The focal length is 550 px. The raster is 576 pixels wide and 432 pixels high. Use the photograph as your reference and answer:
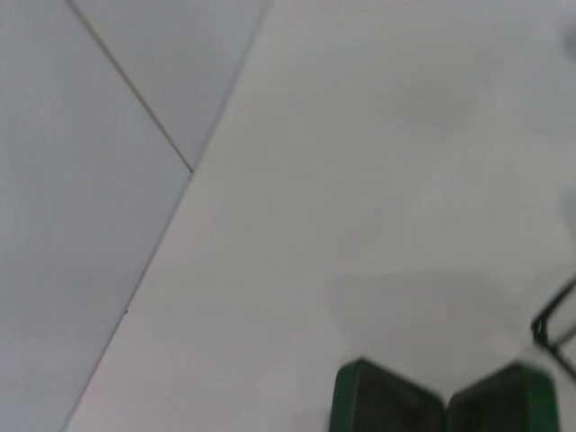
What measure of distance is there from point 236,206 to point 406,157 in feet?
0.449

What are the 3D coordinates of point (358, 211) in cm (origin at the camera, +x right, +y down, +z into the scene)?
(5.5, -0.6, 39.5)

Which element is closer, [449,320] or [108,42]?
[449,320]

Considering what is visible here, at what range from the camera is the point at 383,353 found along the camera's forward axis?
325mm

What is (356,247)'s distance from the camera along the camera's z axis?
377mm

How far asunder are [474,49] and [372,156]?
13.3cm

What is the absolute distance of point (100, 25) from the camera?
14.66 inches

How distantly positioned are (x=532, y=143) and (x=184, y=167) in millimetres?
267

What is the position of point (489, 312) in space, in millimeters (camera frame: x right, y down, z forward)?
(120, 55, 320)

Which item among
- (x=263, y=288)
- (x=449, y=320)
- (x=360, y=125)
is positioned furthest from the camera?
(x=360, y=125)

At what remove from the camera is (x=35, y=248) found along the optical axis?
1.079 feet

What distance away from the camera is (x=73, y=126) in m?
0.352

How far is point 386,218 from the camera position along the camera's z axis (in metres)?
0.384

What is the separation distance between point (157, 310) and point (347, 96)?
239 millimetres

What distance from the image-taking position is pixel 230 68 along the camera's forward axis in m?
0.526

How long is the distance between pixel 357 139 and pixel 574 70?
0.543 feet

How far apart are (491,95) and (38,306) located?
351 mm

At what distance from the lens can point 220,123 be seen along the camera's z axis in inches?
19.94

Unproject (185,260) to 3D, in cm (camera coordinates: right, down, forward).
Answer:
(-7.3, 3.2, 41.7)

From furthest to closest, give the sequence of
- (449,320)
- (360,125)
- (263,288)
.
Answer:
1. (360,125)
2. (263,288)
3. (449,320)

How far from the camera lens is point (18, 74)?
316 millimetres

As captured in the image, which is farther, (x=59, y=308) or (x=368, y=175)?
(x=368, y=175)

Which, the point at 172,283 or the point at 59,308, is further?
the point at 172,283
